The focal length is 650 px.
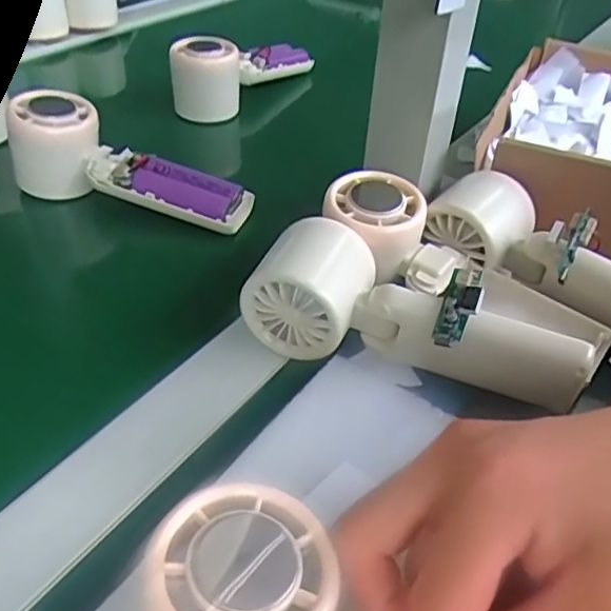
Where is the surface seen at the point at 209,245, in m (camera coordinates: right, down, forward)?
(-0.064, -0.040, 0.432)

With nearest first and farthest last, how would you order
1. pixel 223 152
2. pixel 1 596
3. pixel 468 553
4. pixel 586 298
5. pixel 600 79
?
pixel 468 553
pixel 1 596
pixel 586 298
pixel 600 79
pixel 223 152

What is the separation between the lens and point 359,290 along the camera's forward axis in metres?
0.324

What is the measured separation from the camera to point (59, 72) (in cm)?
67.0

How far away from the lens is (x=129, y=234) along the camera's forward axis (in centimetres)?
44.6

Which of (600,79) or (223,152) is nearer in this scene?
(600,79)

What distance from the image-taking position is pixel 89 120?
1.433 feet

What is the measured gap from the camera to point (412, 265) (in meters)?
0.350

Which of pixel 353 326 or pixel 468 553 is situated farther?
pixel 353 326

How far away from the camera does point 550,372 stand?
299 millimetres

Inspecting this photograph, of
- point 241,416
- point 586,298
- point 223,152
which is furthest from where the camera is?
point 223,152

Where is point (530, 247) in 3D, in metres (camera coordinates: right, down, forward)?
(0.125, -0.032, 0.357)

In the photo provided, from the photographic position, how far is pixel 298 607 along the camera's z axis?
7.11 inches

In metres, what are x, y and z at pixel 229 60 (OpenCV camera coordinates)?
(-0.063, -0.203, 0.537)

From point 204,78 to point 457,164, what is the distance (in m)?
0.216

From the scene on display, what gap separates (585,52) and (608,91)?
45 mm

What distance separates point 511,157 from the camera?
1.265 ft

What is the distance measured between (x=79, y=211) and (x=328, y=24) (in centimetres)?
56.6

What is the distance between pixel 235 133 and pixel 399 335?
32.9 cm

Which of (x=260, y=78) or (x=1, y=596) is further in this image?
(x=260, y=78)

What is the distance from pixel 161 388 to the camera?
1.038 feet

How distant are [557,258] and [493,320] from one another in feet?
0.230

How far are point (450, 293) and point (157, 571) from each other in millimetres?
183
